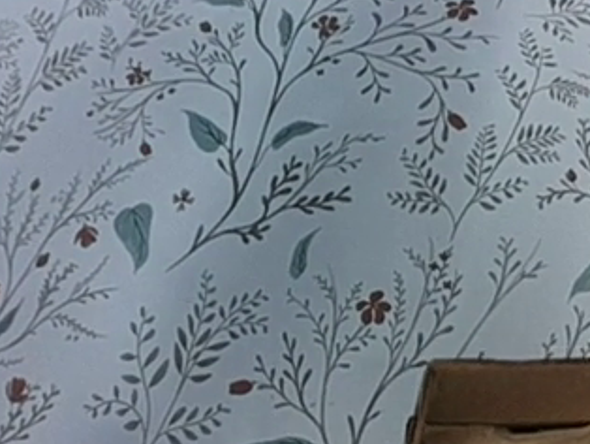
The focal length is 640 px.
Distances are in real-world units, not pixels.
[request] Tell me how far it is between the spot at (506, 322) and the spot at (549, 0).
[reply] Around 20 centimeters.
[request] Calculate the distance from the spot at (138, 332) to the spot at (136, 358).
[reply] Around 1 centimeter.
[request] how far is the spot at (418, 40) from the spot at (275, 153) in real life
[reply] Around 10 centimeters.
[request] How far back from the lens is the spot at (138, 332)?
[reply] Around 27 centimeters.
